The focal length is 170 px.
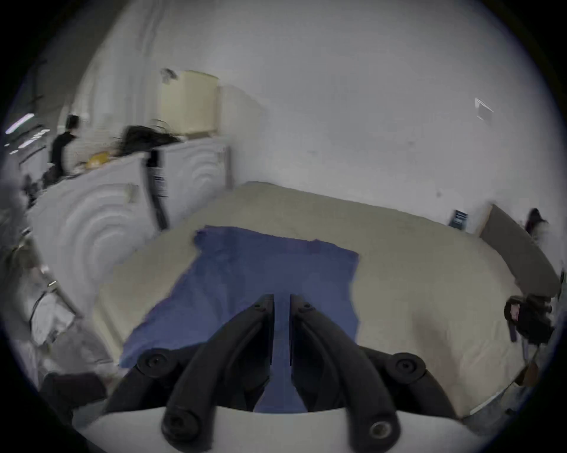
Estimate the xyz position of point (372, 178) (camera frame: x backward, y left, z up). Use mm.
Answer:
(-979, -583, 320)

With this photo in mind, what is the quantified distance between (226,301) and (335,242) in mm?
422

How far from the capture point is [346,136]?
2.975ft

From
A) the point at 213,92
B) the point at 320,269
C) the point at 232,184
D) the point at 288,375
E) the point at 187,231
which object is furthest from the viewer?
the point at 232,184

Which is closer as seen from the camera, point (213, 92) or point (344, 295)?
point (344, 295)

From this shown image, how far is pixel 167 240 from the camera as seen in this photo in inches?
21.39

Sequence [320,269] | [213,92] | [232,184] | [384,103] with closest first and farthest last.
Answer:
[320,269], [384,103], [213,92], [232,184]

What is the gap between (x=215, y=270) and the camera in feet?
1.473

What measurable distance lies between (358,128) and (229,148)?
37.04 inches

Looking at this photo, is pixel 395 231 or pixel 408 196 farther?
pixel 408 196

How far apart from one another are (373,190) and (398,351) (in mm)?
988

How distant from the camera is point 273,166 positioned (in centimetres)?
114.7

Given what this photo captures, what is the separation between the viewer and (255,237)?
0.592 m

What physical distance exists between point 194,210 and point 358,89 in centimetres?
124.1

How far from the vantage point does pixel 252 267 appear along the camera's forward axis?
0.471 m

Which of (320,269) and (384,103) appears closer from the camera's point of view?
(320,269)

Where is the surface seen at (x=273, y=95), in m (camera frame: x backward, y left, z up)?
(-0.893, 0.069, 0.884)

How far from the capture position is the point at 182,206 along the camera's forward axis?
31.49 inches

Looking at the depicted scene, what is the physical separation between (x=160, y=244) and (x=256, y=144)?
91.8 centimetres

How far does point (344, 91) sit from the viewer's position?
761 millimetres

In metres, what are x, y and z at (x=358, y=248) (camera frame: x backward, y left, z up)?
(-0.581, -0.274, -0.078)

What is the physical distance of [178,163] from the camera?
68.9cm

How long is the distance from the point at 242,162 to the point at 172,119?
2.000 feet
